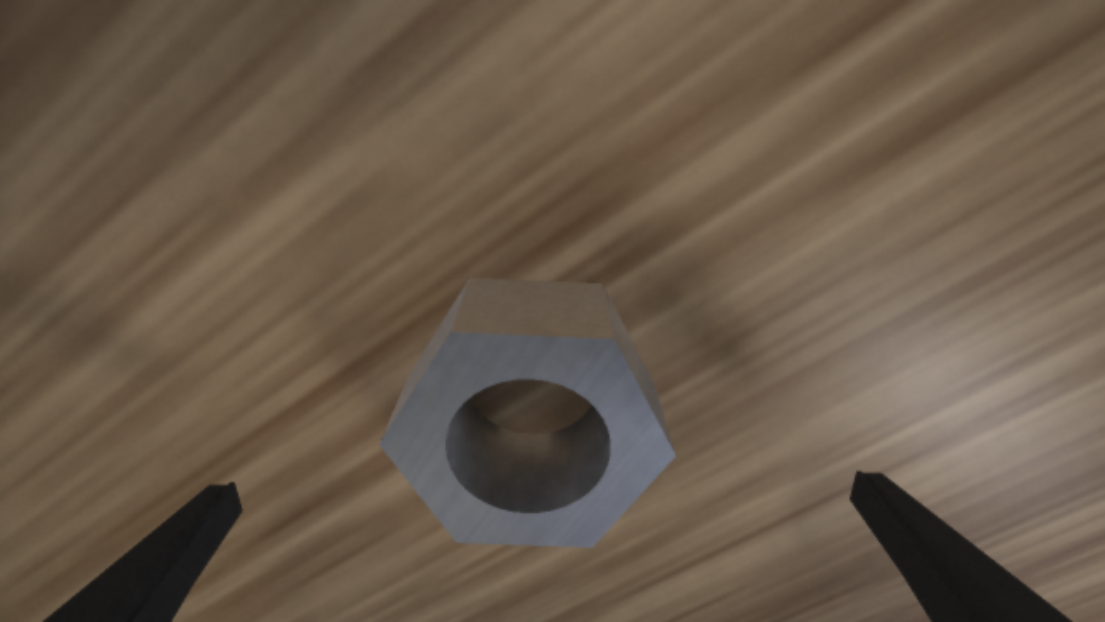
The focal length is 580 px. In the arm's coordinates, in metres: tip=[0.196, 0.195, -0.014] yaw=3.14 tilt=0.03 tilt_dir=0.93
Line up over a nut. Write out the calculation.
Nut: at (517, 469)
Going straight down, the gripper lands at: (548, 420)
Error right in the picture ≈ -0.006 m
Error up in the picture ≈ -0.003 m
Picture right, in the arm's axes = (cos(yaw), sin(yaw)) = (cos(3.14), sin(3.14)) = (-1.000, 0.002)
Picture up, in the arm's axes = (-sin(yaw), cos(yaw)) = (-0.002, -1.000)
Move = error right × picture right + error up × picture up = -0.006 × (-1.000, 0.002) + (-0.003) × (-0.002, -1.000) = (0.006, 0.003) m
New position = tip + move = (0.196, 0.195) + (0.006, 0.003) = (0.202, 0.198) m
Distance to move = √(0.006² + 0.003²) = 0.007 m
Lined up already (within 0.02 m)? 0.007 < 0.02, so yes
